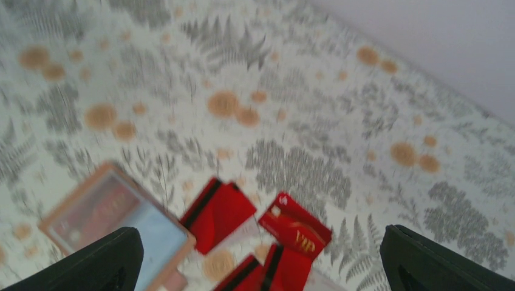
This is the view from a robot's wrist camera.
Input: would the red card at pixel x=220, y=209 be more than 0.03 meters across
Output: yes
